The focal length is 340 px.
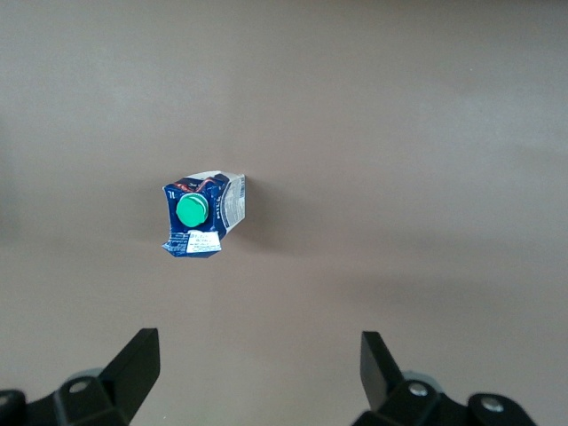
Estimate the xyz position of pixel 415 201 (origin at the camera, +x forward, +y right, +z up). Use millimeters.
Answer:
(543, 205, 21)

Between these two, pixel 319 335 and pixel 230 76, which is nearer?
pixel 230 76

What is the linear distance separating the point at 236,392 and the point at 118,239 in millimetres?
341

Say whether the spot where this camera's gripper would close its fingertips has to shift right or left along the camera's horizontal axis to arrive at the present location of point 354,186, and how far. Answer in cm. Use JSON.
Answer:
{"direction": "right", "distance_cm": 11.8}

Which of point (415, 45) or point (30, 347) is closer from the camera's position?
point (415, 45)

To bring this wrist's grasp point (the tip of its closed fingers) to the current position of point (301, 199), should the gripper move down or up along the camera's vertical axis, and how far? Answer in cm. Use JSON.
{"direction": "up", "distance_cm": 8.4}

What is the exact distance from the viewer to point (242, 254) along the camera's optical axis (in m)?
0.564

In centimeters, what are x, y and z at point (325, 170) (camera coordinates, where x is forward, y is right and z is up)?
(53.6, 6.1, 6.8)

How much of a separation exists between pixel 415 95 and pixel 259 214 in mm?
299

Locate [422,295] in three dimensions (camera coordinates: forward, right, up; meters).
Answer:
(0.573, 0.227, -0.135)

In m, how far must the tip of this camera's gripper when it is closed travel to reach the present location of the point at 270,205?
0.392

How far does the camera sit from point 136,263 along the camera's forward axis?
22.44 inches

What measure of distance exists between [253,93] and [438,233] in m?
0.366

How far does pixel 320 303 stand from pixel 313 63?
0.380m

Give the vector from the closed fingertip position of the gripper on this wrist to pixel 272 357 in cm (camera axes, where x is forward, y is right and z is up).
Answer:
(43.7, -1.4, -19.1)

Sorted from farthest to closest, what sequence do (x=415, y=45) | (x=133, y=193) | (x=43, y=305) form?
(x=43, y=305), (x=133, y=193), (x=415, y=45)

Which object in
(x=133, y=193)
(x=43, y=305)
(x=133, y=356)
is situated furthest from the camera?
(x=43, y=305)

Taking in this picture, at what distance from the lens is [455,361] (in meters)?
0.597

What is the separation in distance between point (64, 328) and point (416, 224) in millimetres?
627

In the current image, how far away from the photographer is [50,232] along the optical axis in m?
0.562

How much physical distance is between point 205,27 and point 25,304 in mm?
551

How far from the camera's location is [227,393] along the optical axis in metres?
0.616

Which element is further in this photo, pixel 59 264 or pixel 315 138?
pixel 59 264

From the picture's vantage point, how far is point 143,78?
51.3cm

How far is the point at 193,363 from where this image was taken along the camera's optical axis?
605 mm

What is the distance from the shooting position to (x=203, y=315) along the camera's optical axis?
23.11 inches

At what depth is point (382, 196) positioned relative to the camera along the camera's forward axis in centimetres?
54.3
